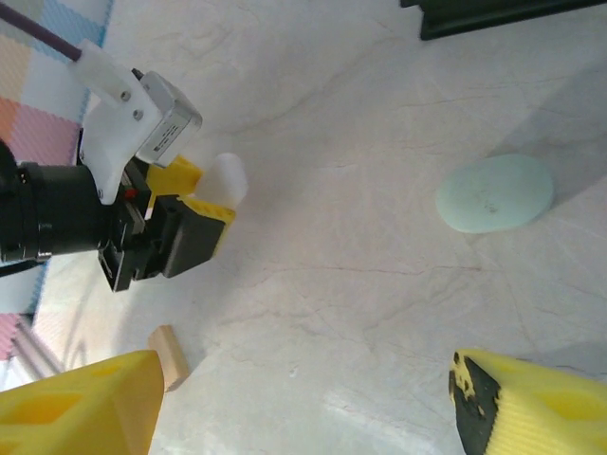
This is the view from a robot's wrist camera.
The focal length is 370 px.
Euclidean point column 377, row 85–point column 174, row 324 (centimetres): 30.4
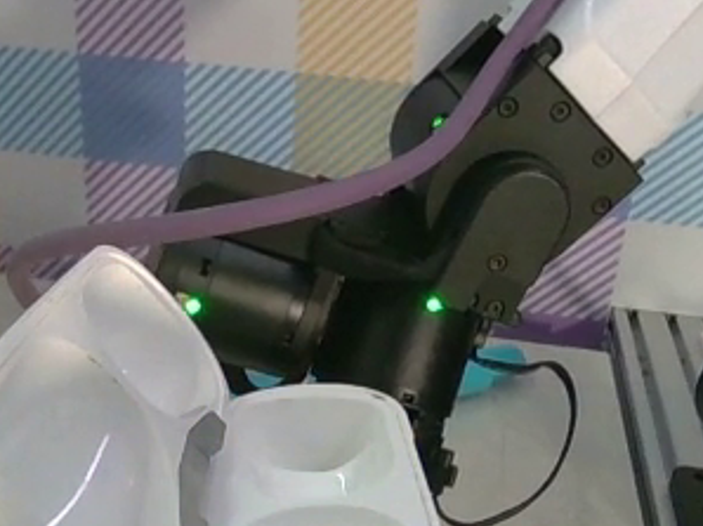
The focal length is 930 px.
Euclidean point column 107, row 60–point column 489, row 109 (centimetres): 50.8
